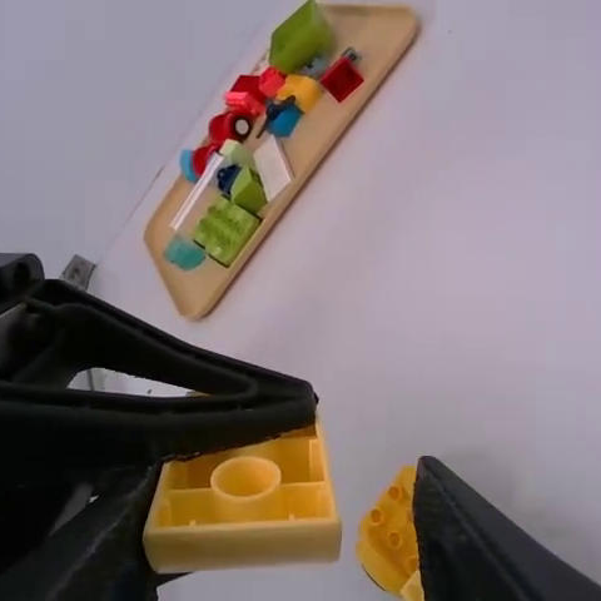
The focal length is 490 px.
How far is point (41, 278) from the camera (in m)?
0.136
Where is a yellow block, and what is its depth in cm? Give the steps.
Position in the image: (248, 506)
Opposite edges: (144, 529), (332, 491)
Span in pixels = sqrt((332 - 144)**2 + (529 - 491)**2) = 192 px
True span ~ 3.2 cm
Depth = focal length * true span / span in pixels = 490 * 3.2 / 192 = 8.2 cm
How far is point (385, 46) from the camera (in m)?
0.480
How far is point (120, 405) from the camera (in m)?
0.098
